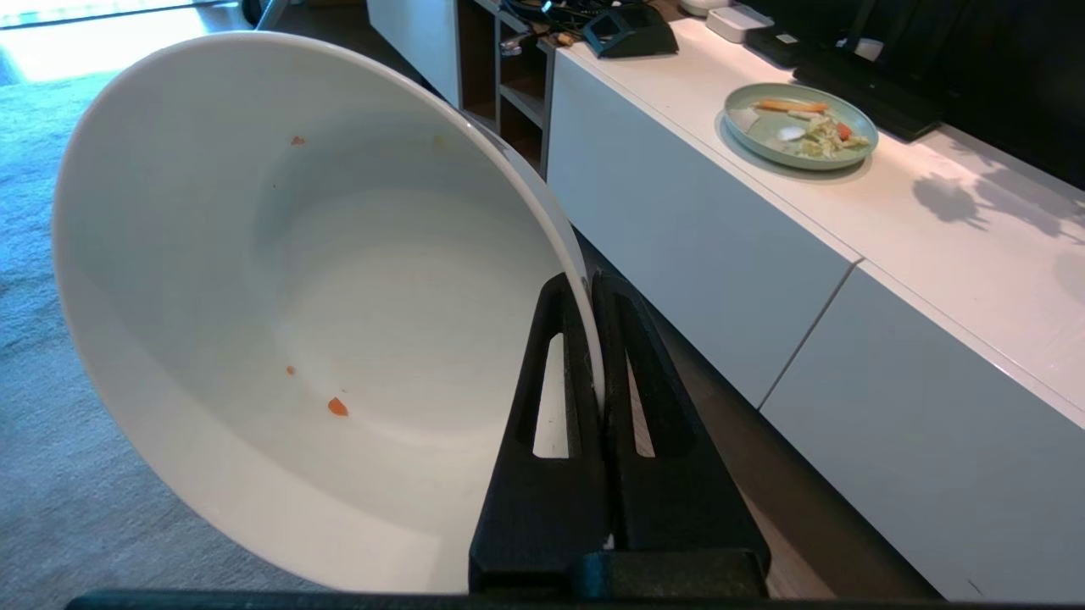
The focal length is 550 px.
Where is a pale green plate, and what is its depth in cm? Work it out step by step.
Position in the image: (759, 141)
Edges: (725, 105), (874, 148)
Size in the image = sqrt((874 - 725)**2 + (148 - 105)**2) = 155 px
Physical size ~ 19.5 cm
Depth = focal length * physical size / size in the image = 550 * 19.5 / 155 = 69.2 cm
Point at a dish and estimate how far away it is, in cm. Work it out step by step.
Position in the image: (770, 108)
Edges: (724, 106), (875, 147)
Size in the image = sqrt((875 - 724)**2 + (147 - 106)**2) = 156 px
Physical size ~ 19.6 cm
Depth = focal length * physical size / size in the image = 550 * 19.6 / 156 = 69.1 cm
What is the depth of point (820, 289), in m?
0.619
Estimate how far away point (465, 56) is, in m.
1.197
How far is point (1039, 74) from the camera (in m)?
0.687
